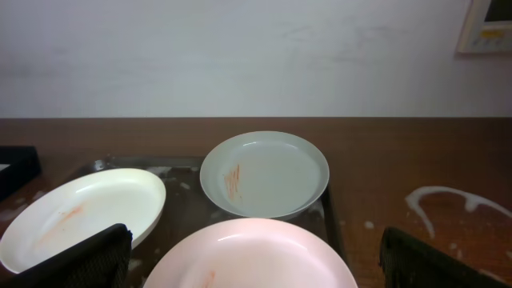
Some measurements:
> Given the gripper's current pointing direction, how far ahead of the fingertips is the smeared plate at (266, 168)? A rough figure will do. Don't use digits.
Eleven inches.
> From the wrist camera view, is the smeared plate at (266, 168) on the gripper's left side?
No.
